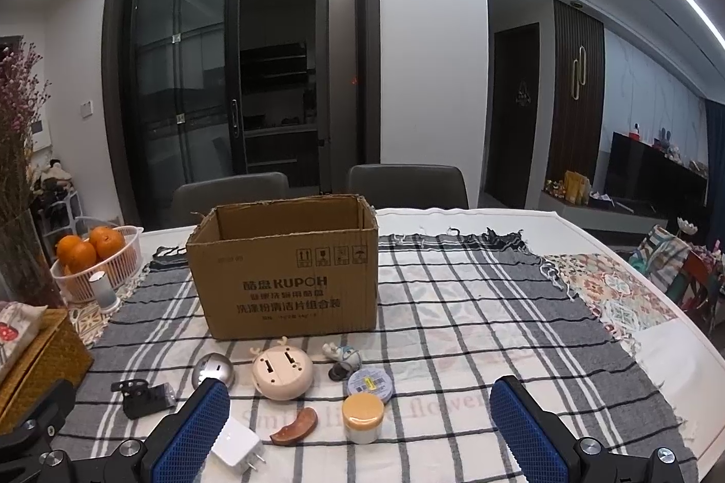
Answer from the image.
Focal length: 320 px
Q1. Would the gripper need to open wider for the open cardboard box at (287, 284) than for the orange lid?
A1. yes

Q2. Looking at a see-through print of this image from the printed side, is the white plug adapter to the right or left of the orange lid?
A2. left

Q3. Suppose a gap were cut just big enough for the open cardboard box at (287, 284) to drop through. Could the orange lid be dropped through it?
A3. yes

